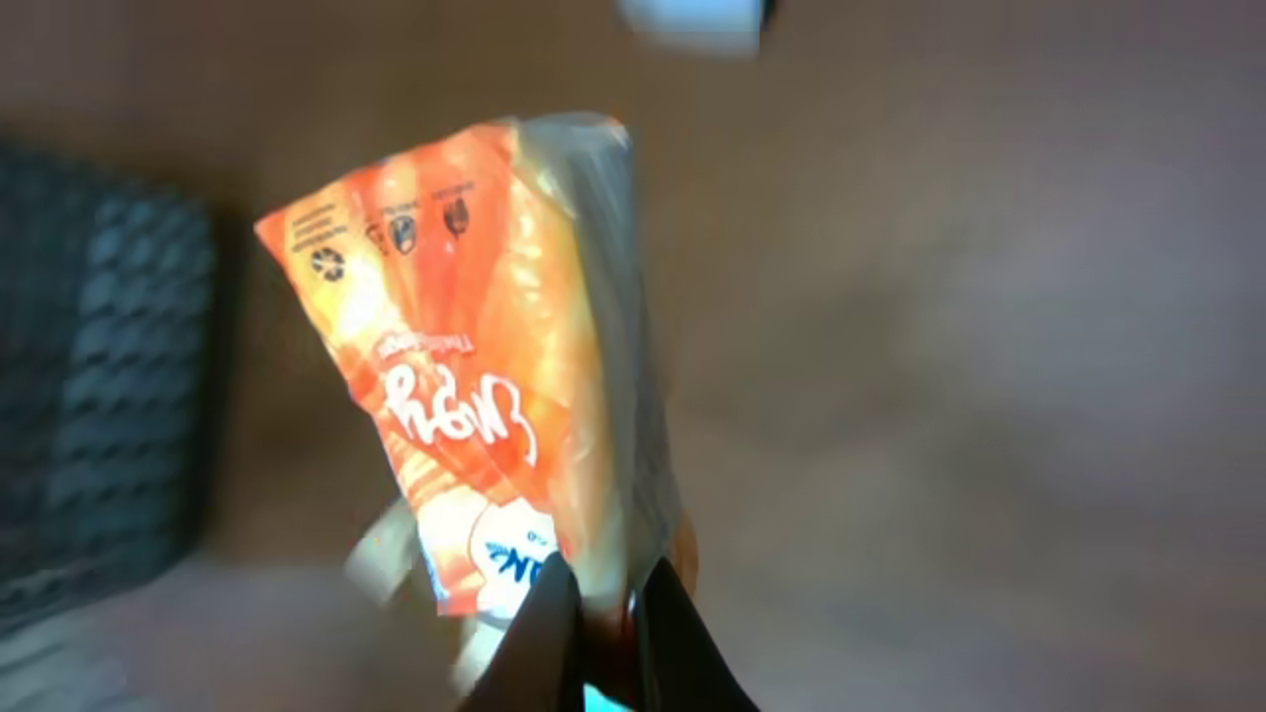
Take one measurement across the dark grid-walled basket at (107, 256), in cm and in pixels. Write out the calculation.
True span ≈ 33.6 cm
Opposite edges: (106, 175), (106, 592)
Apparent span = 592 - 175 = 417 px
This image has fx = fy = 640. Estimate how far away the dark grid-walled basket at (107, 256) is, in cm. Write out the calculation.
Depth = focal length * true span / apparent span = 640 * 33.6 / 417 = 51.6 cm
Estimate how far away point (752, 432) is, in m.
0.353
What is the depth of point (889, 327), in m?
0.322
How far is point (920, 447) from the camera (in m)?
0.312
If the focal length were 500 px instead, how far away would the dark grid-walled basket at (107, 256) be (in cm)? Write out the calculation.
Depth = focal length * true span / apparent span = 500 * 33.6 / 417 = 40.3 cm
